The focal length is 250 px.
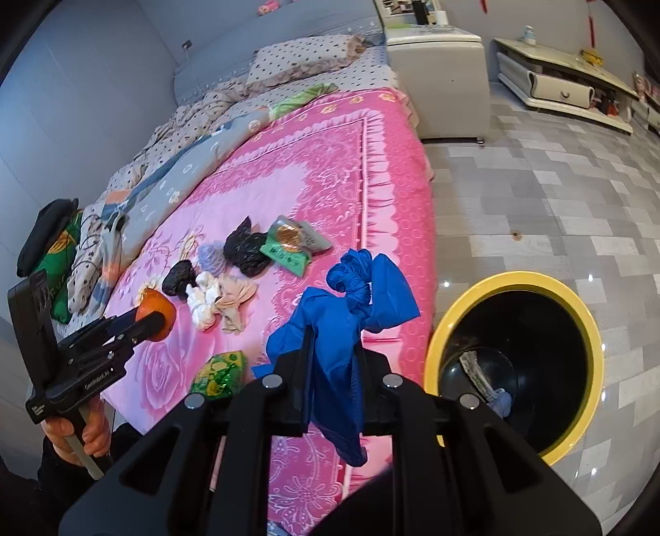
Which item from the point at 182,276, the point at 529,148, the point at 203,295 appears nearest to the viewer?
the point at 203,295

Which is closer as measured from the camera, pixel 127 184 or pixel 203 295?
pixel 203 295

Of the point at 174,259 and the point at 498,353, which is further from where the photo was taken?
the point at 174,259

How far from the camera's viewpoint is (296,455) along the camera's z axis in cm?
20.4

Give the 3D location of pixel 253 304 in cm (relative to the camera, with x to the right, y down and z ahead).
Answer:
(-11.0, 5.1, 34.3)

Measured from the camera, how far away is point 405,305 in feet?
0.391

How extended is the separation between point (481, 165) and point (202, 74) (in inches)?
92.77

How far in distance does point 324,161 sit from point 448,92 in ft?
3.035

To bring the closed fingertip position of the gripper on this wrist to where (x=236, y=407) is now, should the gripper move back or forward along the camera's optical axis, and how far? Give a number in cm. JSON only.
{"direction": "back", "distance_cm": 6.5}

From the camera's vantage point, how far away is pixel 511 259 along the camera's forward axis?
733mm

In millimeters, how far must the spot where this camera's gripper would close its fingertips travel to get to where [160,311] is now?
175

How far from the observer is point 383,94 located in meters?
0.582

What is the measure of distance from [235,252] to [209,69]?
2303mm

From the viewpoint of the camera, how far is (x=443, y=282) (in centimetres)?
78.7

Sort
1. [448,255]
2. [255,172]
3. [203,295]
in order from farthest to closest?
[448,255]
[255,172]
[203,295]

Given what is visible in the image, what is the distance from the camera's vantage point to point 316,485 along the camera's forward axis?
183 mm

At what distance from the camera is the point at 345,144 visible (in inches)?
18.73

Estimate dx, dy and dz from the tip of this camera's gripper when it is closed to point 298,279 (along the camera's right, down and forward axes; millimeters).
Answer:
(-46, -21, 209)

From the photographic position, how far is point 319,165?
47.1cm

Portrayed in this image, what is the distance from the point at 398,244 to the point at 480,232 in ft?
2.283

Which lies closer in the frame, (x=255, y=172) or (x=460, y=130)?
(x=255, y=172)

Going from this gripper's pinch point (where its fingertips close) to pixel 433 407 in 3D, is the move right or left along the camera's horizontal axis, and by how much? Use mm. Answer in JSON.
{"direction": "right", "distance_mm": 29}

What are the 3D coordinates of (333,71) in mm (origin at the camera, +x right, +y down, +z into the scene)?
(14, -1112, 1122)

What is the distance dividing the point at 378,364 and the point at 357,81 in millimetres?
1140

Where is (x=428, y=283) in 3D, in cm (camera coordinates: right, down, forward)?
(12.2, 1.9, 30.4)

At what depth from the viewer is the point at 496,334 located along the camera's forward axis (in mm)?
400

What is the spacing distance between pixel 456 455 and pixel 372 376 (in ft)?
0.135
